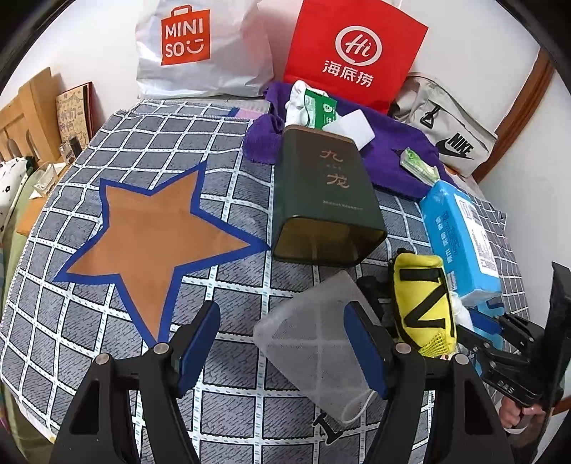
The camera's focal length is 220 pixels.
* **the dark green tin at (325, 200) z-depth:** 5.7 inches
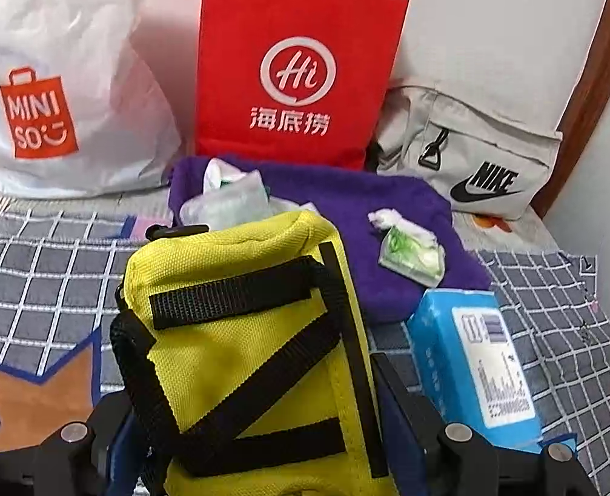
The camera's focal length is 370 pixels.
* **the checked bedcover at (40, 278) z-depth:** 11.8 inches
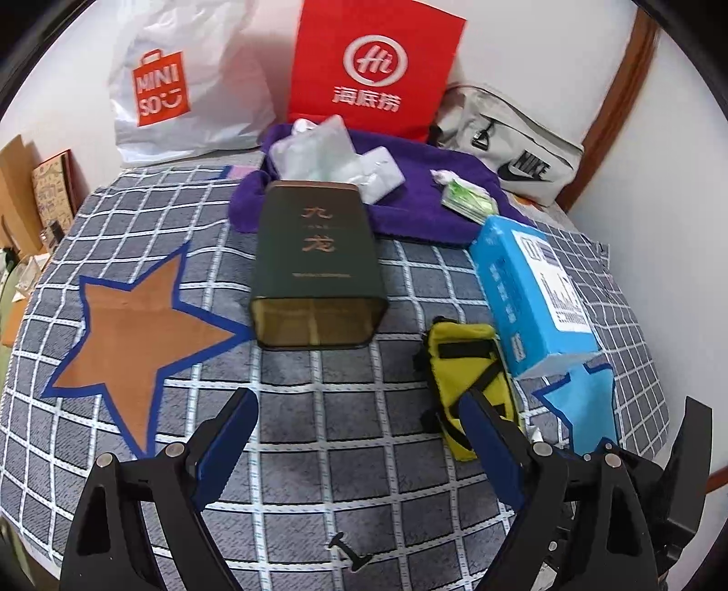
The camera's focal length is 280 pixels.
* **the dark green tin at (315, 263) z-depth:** 6.1 inches
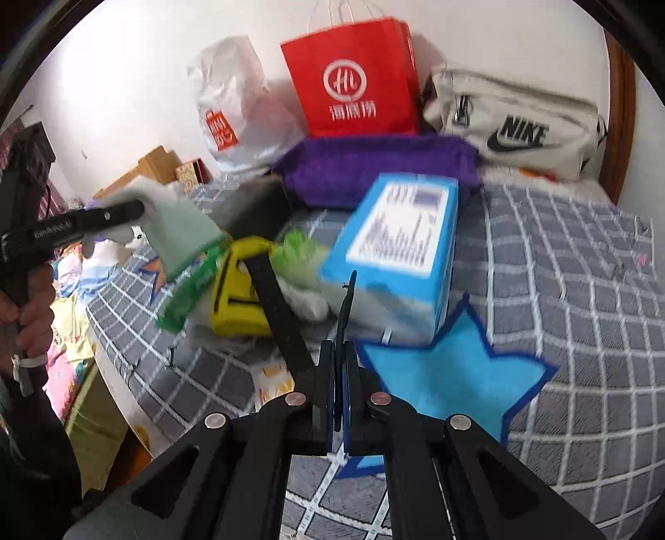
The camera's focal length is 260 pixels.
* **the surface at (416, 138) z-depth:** 15.4 inches
